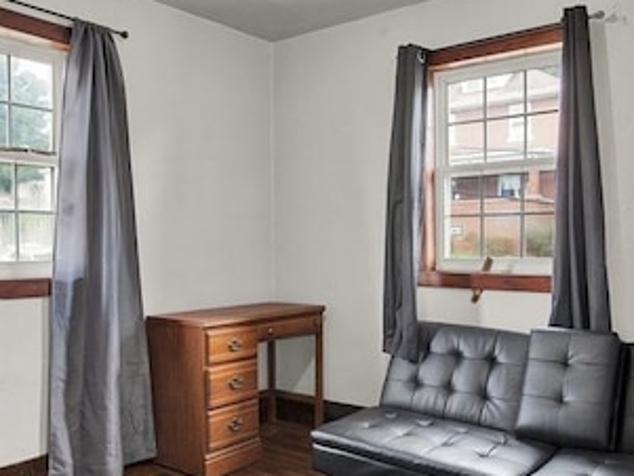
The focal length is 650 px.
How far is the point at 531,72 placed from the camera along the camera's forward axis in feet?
11.5

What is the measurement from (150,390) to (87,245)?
860mm

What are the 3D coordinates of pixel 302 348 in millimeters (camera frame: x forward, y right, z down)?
(4313, -107, 738)

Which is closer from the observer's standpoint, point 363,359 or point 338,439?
point 338,439

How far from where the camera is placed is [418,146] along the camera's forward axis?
3635 millimetres

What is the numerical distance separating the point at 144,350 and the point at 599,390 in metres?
2.18

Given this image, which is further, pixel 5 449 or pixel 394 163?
pixel 394 163

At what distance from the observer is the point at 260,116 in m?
4.42

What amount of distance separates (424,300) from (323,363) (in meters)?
0.82

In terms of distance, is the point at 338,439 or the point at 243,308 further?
the point at 243,308

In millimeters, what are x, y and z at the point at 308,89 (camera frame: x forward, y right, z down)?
(4313, -66, -972)

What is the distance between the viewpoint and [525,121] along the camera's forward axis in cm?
351

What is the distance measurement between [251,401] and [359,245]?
1.17m

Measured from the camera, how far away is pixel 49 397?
3.05m

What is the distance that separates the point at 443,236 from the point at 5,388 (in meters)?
2.44

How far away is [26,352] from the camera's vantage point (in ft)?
9.94

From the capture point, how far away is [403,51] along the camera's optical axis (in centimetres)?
367

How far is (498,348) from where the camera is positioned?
329 centimetres

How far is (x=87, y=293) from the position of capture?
3153 mm

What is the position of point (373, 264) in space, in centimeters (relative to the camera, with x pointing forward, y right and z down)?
(398, 34, 16)

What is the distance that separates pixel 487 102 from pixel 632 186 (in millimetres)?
903
